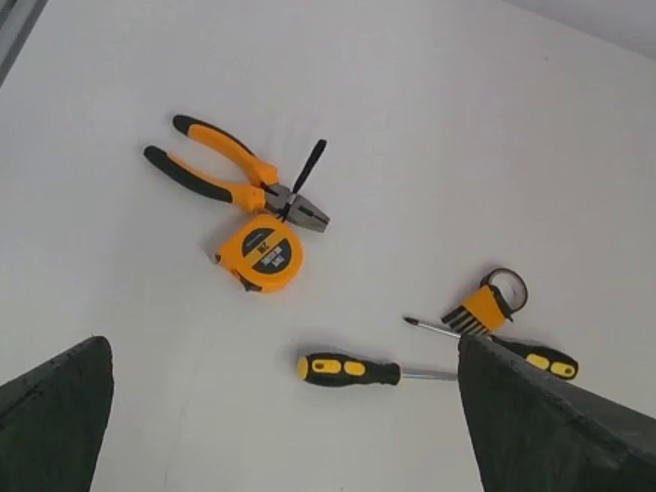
**When handing tools across in bottom-to-top image order, which of the yellow-and-black screwdriver at (320, 368) or the orange-handled pliers at (263, 194) passes over last?**
the orange-handled pliers

**With a gradient filter shading the upper part of the frame, which of the orange-handled pliers at (263, 194) or the yellow-and-black screwdriver at (320, 368) receives heavier shading?**
the orange-handled pliers

